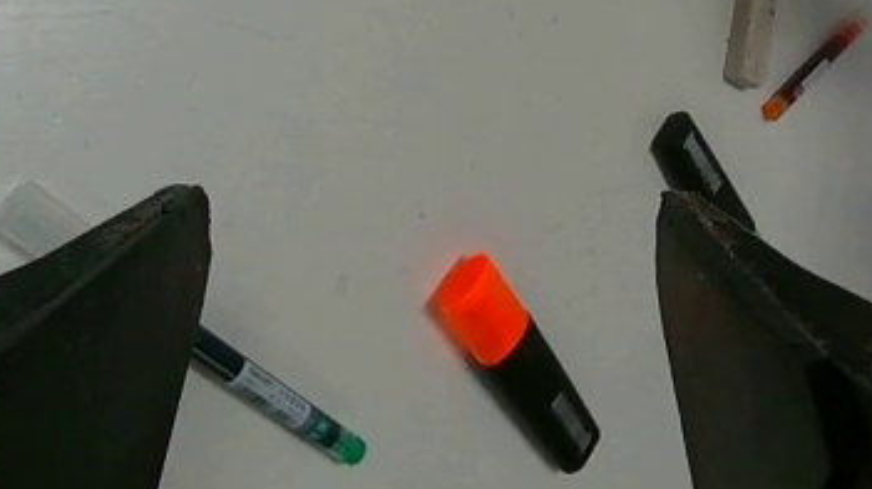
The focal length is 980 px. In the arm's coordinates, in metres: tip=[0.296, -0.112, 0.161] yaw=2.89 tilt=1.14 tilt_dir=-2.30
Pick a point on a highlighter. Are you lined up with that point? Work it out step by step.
Highlighter: pixel (478, 309)
Going straight down, the gripper lands at: (48, 186)
Offset right in the image: about 0.144 m
Offset up in the image: about -0.046 m
Image right, in the arm's axes = (cos(yaw), sin(yaw)) = (cos(2.89), sin(2.89)) = (-0.969, 0.249)
Image up, in the arm's axes = (-sin(yaw), cos(yaw)) = (-0.249, -0.969)
Move = offset right * image right + offset up * image up = 0.144 * (-0.969, 0.249) + (-0.046) * (-0.249, -0.969) = (-0.128, 0.080) m
New position = tip + move = (0.296, -0.112) + (-0.128, 0.080) = (0.168, -0.032) m
Distance to move = sqrt((-0.128)^2 + 0.080^2) = 0.151 m
Lined up (within 0.02 m)? 0.151 >= 0.02, so no
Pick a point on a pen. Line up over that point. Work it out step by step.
Pen: pixel (31, 222)
Going straight down, the gripper lands at: (48, 186)
Offset right in the image: about -0.004 m
Offset up in the image: about -0.009 m
Image right, in the arm's axes = (cos(yaw), sin(yaw)) = (cos(2.89), sin(2.89)) = (-0.969, 0.249)
Image up, in the arm's axes = (-sin(yaw), cos(yaw)) = (-0.249, -0.969)
Move = offset right * image right + offset up * image up = -0.004 * (-0.969, 0.249) + (-0.009) * (-0.249, -0.969) = (0.006, 0.008) m
New position = tip + move = (0.296, -0.112) + (0.006, 0.008) = (0.302, -0.104) m
Distance to move = sqrt(0.006^2 + 0.008^2) = 0.010 m
Lined up before the move (within 0.02 m)? 0.010 < 0.02, so yes
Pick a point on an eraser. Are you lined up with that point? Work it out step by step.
Eraser: pixel (749, 43)
Going straight down, the gripper lands at: (48, 186)
Offset right in the image: about 0.325 m
Offset up in the image: about 0.061 m
Image right, in the arm's axes = (cos(yaw), sin(yaw)) = (cos(2.89), sin(2.89)) = (-0.969, 0.249)
Image up, in the arm's axes = (-sin(yaw), cos(yaw)) = (-0.249, -0.969)
Move = offset right * image right + offset up * image up = 0.325 * (-0.969, 0.249) + 0.061 * (-0.249, -0.969) = (-0.330, 0.022) m
New position = tip + move = (0.296, -0.112) + (-0.330, 0.022) = (-0.034, -0.090) m
Distance to move = sqrt((-0.330)^2 + 0.022^2) = 0.331 m
Lined up (within 0.02 m)? 0.331 >= 0.02, so no
